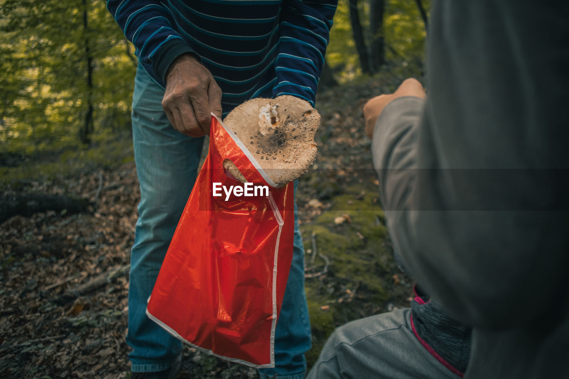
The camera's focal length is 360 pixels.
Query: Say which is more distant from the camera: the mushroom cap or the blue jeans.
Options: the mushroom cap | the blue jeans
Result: the blue jeans
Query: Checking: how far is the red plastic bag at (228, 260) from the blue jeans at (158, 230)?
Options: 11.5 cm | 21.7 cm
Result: 21.7 cm
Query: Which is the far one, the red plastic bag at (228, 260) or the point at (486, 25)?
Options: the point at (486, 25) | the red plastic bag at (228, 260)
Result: the red plastic bag at (228, 260)
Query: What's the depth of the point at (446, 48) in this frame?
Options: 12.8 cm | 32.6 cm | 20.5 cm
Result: 32.6 cm
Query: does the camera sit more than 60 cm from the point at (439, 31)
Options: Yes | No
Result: No
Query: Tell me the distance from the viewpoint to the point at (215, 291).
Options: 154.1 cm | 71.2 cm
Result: 71.2 cm
